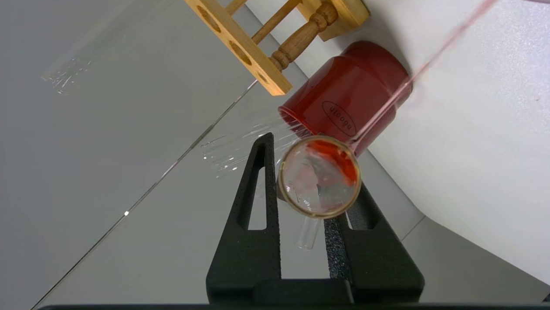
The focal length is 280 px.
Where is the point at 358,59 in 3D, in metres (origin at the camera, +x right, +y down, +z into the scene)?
(0.067, -0.077, 0.226)

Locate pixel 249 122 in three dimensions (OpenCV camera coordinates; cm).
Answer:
(-3.9, -4.8, 42.3)

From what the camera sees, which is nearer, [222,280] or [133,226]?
[222,280]

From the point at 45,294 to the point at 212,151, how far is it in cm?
32.7

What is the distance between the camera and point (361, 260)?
73 mm

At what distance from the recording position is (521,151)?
7.78 inches

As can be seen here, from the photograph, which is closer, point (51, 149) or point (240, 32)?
point (240, 32)

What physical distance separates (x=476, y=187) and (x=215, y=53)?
353 millimetres

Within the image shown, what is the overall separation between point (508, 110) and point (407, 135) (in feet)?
0.47

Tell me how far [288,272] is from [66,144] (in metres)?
0.41

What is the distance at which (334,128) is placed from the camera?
0.701 ft

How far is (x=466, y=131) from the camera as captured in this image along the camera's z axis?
22.8 centimetres

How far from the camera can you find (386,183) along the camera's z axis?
0.51 metres

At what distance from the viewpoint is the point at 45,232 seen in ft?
1.30

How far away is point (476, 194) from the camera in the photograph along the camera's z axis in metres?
0.30

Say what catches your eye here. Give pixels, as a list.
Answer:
- red tube (318, 181)

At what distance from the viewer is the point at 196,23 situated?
375 mm

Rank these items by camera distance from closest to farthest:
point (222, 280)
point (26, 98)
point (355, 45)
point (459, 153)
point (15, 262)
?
point (222, 280) < point (355, 45) < point (459, 153) < point (26, 98) < point (15, 262)
